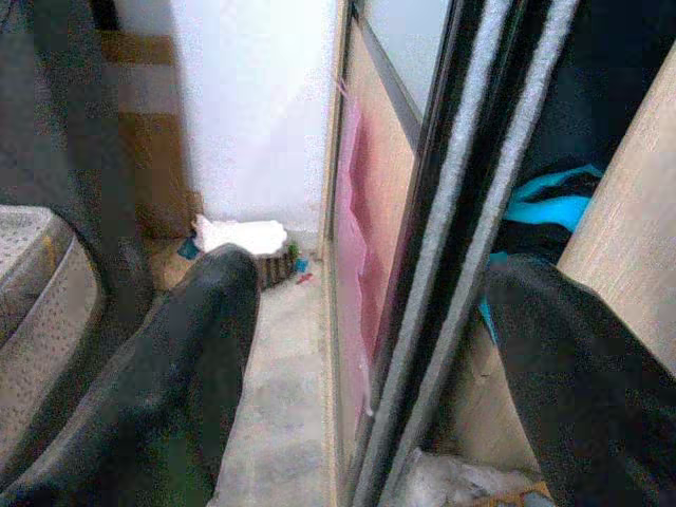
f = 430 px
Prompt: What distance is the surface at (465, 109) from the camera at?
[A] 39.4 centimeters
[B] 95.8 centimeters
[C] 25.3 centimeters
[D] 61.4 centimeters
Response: C

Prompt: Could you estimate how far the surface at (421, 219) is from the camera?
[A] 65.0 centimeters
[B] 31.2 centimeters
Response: B

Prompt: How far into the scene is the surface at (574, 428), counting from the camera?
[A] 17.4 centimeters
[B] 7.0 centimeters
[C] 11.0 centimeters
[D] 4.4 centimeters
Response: B

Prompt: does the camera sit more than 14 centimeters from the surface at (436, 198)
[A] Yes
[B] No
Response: A

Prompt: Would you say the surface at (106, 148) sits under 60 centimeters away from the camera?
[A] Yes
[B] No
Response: B

